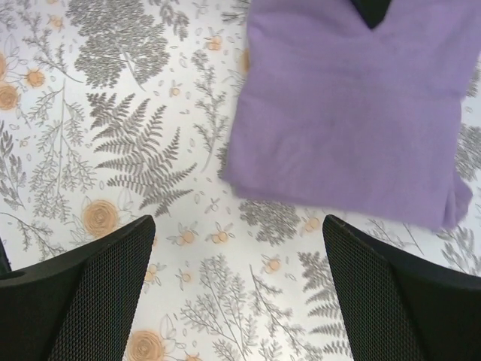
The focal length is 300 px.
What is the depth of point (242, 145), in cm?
31.1
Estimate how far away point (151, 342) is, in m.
0.310
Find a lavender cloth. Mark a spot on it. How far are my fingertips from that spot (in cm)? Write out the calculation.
Where the fingertips would meet: at (238, 221), depth ≈ 14.9 cm
Lavender cloth: at (348, 122), depth ≈ 30.7 cm
Ahead = object depth − fingertip depth = 30.7 − 14.9 = 15.8 cm
Right of the fingertips ≈ 11.4 cm
Down from the fingertips ≈ -8.3 cm
Straight-line distance = √(ahead² + right² + down²) = √(15.8² + 11.4² + (-8.3)²) = 21.2 cm
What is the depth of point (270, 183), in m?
0.309
